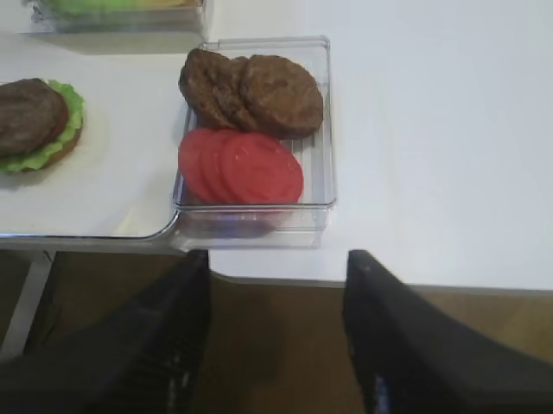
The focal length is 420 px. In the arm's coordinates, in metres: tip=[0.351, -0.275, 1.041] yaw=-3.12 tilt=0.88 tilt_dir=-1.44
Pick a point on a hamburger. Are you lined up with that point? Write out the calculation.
Hamburger: at (41, 112)
Where the gripper would land if it went straight down: (310, 368)
Offset right in the image ≈ -0.244 m
Offset up in the image ≈ 0.220 m
Image right, in the arm's axes = (cos(yaw), sin(yaw)) = (cos(-3.12), sin(-3.12)) = (-1.000, -0.022)
Image up, in the arm's axes = (-sin(yaw), cos(yaw)) = (0.022, -1.000)
Move = offset right × image right + offset up × image up = -0.244 × (-1.000, -0.022) + 0.220 × (0.022, -1.000) = (0.249, -0.215) m
New position = tip + move = (0.351, -0.275) + (0.249, -0.215) = (0.600, -0.490) m
Length of the move = √(0.249² + (-0.215)²) = 0.329 m
Lined up (within 0.02 m)? 0.329 ≥ 0.02, so no
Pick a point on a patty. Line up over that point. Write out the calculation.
Patty: at (279, 90)
Where the gripper would land if it went straight down: (310, 368)
Offset right in the image ≈ -0.021 m
Offset up in the image ≈ 0.242 m
Image right, in the arm's axes = (cos(yaw), sin(yaw)) = (cos(-3.12), sin(-3.12)) = (-1.000, -0.022)
Image up, in the arm's axes = (-sin(yaw), cos(yaw)) = (0.022, -1.000)
Move = offset right × image right + offset up × image up = -0.021 × (-1.000, -0.022) + 0.242 × (0.022, -1.000) = (0.026, -0.242) m
New position = tip + move = (0.351, -0.275) + (0.026, -0.242) = (0.377, -0.517) m
Length of the move = √(0.026² + (-0.242)²) = 0.243 m
Already lined up (within 0.02 m)? 0.243 ≥ 0.02, so no
